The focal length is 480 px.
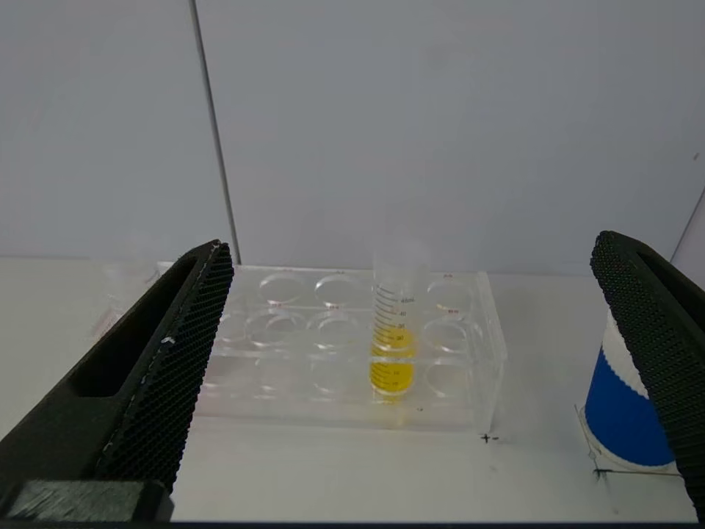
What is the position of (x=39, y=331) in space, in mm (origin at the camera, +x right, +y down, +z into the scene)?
(-245, 53, 384)

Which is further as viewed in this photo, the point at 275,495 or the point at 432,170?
the point at 432,170

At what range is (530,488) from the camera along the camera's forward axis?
27.1 centimetres

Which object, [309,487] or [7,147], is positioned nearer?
[309,487]

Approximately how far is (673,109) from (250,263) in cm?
37.1

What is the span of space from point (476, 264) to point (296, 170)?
0.604 feet

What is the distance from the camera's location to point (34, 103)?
0.378 metres

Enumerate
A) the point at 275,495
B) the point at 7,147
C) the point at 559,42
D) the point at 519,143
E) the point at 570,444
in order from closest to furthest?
the point at 275,495 → the point at 570,444 → the point at 559,42 → the point at 519,143 → the point at 7,147

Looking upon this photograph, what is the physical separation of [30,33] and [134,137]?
0.092m

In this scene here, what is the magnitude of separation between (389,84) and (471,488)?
0.276 metres

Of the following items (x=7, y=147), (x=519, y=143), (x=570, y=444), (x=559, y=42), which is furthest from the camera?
(x=7, y=147)

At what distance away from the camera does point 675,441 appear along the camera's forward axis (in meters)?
0.086

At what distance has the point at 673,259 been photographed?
421 mm

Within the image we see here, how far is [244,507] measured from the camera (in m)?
0.267

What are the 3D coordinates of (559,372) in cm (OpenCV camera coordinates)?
(15.2, 7.9, 34.1)

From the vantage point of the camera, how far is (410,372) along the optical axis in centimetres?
28.5

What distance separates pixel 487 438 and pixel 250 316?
0.183 metres

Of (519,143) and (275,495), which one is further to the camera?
(519,143)

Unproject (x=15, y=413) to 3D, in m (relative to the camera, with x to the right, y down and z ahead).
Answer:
(-0.222, 0.098, 0.322)

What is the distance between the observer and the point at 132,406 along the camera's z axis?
77 millimetres

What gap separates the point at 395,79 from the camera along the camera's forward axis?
0.347 metres

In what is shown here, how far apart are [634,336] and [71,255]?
0.490 metres

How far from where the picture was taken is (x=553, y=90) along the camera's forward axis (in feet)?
1.124
